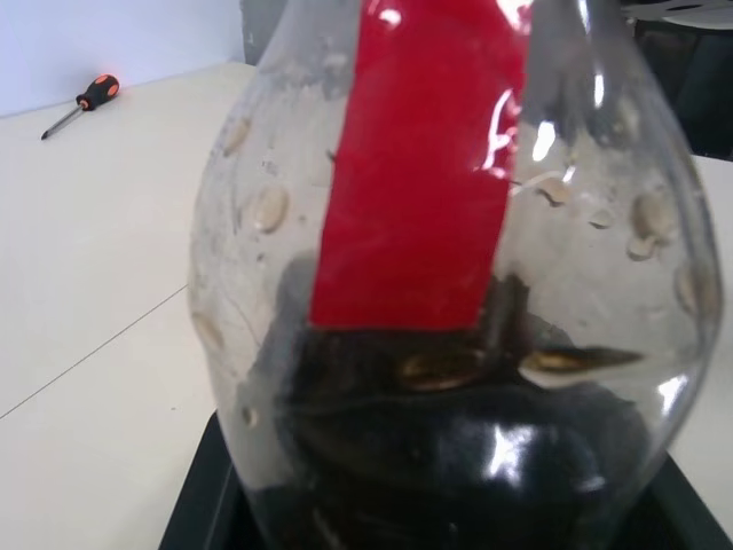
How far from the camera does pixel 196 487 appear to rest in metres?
0.064

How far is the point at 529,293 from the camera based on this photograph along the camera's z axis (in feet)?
0.465

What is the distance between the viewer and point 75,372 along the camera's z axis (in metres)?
0.235

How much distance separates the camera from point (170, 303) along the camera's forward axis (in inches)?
11.22

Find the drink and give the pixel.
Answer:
(458, 458)

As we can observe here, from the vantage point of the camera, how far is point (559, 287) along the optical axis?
0.143m
